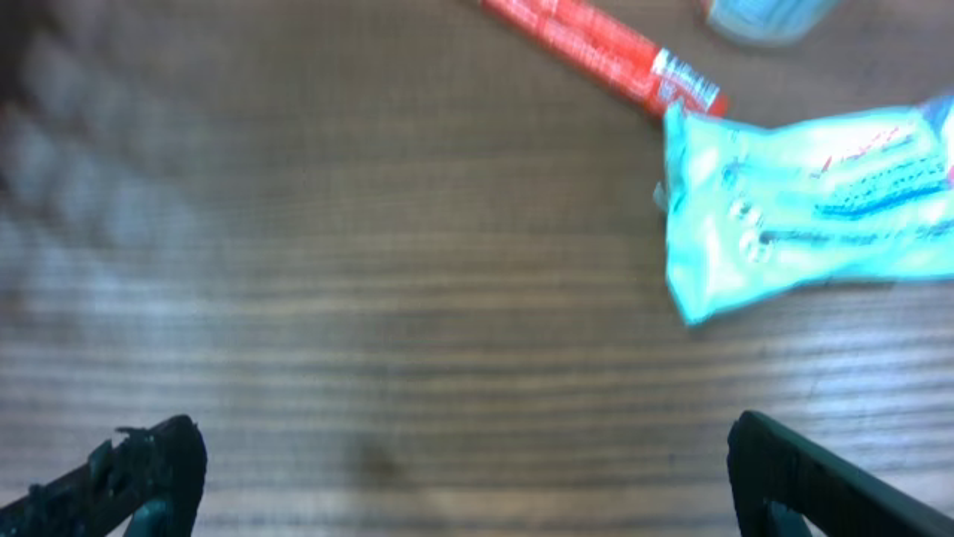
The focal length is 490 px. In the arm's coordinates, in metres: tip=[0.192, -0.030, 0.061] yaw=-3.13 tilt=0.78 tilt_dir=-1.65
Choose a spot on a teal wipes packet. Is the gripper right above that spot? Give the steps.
Teal wipes packet: pixel (810, 202)
Going straight down, the gripper lands at: (454, 436)
Error right in the image: about 0.133 m
Error up in the image: about 0.085 m
Image right, in the arm's axes = (cos(yaw), sin(yaw)) = (cos(-3.13), sin(-3.13)) = (-1.000, -0.012)
Image up, in the arm's axes = (-sin(yaw), cos(yaw)) = (0.012, -1.000)
Move = error right * image right + error up * image up = 0.133 * (-1.000, -0.012) + 0.085 * (0.012, -1.000) = (-0.132, -0.087) m
Goal = tip + move = (0.192, -0.030) + (-0.132, -0.087) = (0.060, -0.117) m
Distance to move = sqrt((-0.132)^2 + (-0.087)^2) = 0.158 m
Lined up (within 0.02 m)? 0.158 >= 0.02, so no
